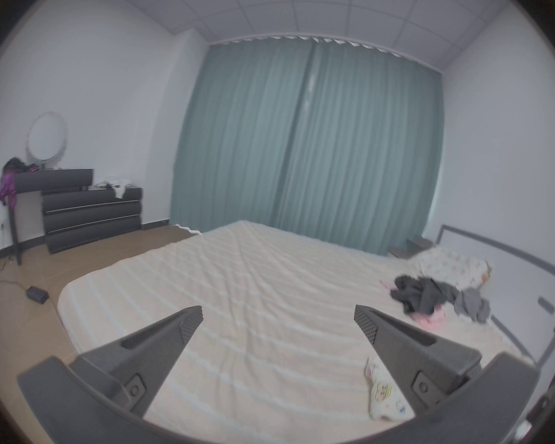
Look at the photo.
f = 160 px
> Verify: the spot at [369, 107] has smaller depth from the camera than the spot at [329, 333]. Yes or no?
No.
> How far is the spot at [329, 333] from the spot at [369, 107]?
6.7 ft.
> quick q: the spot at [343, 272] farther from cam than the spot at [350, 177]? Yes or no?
No.
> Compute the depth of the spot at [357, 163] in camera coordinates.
5.1 ft.
